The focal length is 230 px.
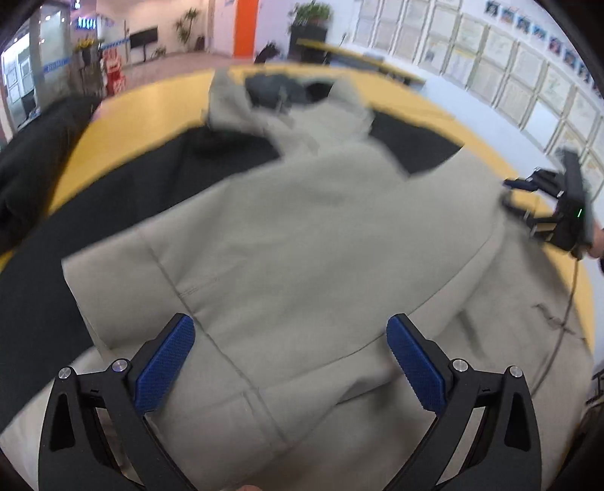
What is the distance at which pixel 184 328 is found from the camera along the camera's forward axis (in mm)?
96

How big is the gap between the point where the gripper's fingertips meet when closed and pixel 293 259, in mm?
29

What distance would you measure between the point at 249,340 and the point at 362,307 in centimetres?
6.4

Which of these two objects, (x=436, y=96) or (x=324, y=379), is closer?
(x=324, y=379)

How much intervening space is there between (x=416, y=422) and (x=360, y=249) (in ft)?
0.37

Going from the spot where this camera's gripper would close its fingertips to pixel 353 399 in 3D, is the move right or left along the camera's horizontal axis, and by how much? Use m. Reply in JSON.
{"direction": "right", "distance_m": 0.032}

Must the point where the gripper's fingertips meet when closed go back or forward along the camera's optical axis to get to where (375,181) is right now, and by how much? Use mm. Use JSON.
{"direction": "forward", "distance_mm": 48}

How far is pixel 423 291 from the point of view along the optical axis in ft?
0.42

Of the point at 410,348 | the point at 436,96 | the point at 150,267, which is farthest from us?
the point at 436,96

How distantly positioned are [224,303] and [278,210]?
6.9 centimetres

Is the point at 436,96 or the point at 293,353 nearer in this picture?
the point at 293,353

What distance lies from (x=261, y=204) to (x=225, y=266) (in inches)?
1.92

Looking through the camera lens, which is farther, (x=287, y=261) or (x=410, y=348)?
(x=287, y=261)

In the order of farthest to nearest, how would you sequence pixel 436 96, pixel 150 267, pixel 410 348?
pixel 436 96 > pixel 150 267 > pixel 410 348

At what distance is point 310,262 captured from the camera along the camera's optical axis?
0.14 m

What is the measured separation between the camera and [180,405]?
0.08 meters

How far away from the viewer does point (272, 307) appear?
121 millimetres

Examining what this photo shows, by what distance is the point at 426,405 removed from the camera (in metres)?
0.06

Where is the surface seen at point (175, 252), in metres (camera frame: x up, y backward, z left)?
(-0.002, -0.122, 0.067)

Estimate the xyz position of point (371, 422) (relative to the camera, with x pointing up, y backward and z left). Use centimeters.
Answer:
(-8.8, -8.9, -4.0)

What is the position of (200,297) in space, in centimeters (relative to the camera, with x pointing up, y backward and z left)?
(-2.6, -11.9, 5.0)

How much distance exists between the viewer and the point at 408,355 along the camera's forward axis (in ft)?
0.28

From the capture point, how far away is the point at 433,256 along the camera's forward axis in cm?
14.2

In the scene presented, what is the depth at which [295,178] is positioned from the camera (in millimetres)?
164

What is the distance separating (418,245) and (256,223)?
0.11 metres

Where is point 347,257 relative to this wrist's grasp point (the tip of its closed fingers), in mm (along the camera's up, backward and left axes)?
(29, -10, -34)

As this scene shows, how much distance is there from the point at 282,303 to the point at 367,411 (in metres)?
0.07
